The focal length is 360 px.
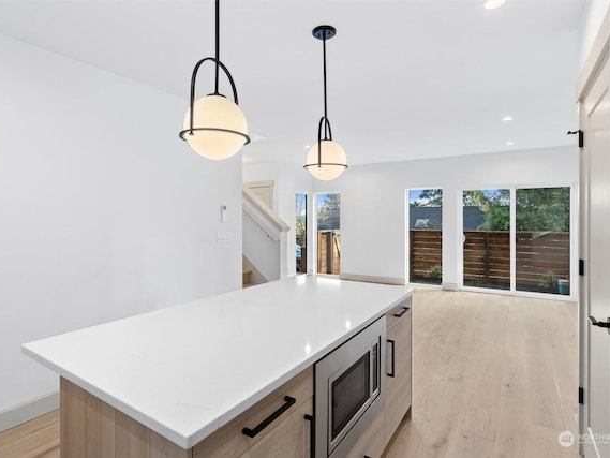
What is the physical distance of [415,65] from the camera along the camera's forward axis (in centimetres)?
276

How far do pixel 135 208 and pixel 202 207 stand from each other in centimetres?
70

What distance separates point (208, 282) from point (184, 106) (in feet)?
5.77

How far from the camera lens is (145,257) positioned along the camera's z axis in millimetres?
3056

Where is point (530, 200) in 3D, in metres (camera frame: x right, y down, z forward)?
(3.78, -0.49, 6.10)

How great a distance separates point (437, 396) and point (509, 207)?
4632 mm

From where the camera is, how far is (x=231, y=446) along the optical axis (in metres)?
0.93

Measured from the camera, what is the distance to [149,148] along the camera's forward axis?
10.1 feet

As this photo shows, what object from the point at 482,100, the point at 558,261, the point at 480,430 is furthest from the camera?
the point at 558,261

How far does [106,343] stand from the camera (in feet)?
4.26

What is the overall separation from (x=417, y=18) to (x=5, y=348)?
129 inches

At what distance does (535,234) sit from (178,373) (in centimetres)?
655

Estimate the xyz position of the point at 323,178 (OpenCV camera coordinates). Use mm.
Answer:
(110, -310, 2194)

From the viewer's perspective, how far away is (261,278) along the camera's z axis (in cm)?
501

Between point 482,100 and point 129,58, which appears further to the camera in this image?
point 482,100

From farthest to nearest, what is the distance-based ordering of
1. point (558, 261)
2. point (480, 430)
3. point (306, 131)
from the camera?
point (558, 261) → point (306, 131) → point (480, 430)

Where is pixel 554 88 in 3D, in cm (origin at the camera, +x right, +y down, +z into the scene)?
(223, -126, 325)

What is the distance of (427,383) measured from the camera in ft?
9.69

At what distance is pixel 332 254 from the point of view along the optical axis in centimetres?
824

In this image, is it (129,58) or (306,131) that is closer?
(129,58)

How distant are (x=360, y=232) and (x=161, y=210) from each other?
510cm

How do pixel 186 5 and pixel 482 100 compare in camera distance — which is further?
pixel 482 100

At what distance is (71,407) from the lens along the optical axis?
3.84 feet
